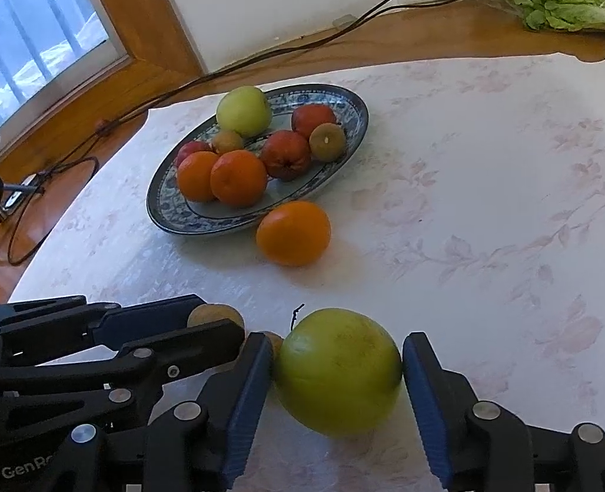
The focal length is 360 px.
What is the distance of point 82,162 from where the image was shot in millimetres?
491

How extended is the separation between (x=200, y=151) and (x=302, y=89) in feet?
0.356

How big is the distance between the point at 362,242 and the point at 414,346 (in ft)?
0.293

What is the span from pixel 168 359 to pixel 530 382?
0.136 meters

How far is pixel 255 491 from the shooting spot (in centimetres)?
12.2

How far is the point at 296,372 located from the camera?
105 mm

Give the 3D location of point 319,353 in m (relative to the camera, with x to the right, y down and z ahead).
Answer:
(0.005, 0.032, 0.104)

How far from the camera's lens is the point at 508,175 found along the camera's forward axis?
179 millimetres

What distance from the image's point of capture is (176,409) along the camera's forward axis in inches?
3.06

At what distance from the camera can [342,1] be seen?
18.44 inches

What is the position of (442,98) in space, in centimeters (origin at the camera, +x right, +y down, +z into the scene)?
(10.7, -11.7, 25.4)

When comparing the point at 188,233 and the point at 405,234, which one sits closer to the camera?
the point at 405,234

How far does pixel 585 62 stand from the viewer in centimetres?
23.8

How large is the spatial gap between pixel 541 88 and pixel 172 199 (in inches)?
11.91

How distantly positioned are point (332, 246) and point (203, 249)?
0.087 metres

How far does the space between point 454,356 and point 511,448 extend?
0.076 metres

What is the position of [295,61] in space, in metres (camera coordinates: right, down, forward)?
(-0.014, -0.240, 0.432)

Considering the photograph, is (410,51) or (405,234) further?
(410,51)

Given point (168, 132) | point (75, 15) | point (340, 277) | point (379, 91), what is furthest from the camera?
point (75, 15)

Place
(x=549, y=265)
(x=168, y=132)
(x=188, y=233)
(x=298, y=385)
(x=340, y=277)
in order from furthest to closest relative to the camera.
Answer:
(x=168, y=132)
(x=188, y=233)
(x=340, y=277)
(x=549, y=265)
(x=298, y=385)

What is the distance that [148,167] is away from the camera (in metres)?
0.344

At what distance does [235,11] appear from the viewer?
0.468 m

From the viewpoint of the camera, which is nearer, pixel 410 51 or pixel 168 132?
pixel 410 51
